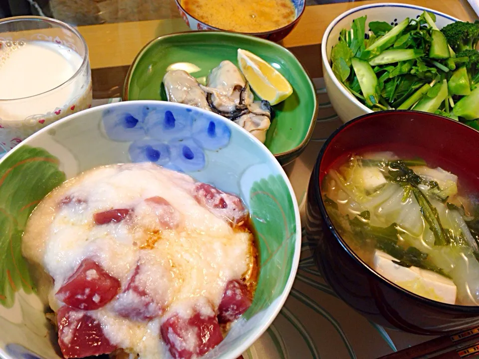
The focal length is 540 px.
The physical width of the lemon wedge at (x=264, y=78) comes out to 21 millimetres.
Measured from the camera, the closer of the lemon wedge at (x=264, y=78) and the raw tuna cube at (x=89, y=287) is the raw tuna cube.
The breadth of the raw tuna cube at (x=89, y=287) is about 27 millimetres.
